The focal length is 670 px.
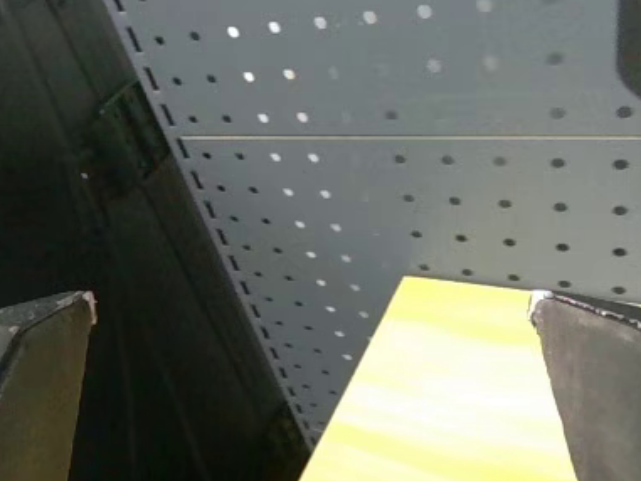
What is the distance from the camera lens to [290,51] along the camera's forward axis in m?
0.34

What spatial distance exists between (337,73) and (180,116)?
5.05 inches

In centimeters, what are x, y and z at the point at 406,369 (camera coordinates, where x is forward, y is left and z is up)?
(34.2, -4.3, -6.6)

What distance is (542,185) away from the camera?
32.1 centimetres

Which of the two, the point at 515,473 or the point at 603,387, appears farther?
the point at 515,473

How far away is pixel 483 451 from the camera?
0.29 meters

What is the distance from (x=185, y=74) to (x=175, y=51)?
0.61 inches

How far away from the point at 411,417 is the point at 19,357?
10.55 inches

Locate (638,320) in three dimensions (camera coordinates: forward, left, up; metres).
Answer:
(0.084, -0.039, -0.010)

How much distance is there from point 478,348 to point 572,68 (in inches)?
5.55

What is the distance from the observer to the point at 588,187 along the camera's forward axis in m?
0.31

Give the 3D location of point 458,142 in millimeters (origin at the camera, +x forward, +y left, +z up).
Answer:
(329, -66, 47)

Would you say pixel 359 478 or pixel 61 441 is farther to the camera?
pixel 359 478

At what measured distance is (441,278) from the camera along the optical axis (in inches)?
15.30

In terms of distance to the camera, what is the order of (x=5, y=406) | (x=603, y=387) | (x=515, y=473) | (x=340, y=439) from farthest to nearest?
(x=340, y=439)
(x=515, y=473)
(x=603, y=387)
(x=5, y=406)

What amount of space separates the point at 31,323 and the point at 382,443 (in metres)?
0.26

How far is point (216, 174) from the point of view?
439 millimetres

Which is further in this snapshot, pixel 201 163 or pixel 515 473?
pixel 201 163

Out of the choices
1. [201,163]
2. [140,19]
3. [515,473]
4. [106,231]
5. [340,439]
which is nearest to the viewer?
[515,473]

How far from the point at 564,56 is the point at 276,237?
0.773 feet

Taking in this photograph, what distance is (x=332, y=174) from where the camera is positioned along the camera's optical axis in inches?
15.22

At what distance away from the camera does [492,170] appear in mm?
331

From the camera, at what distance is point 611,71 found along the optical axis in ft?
0.89
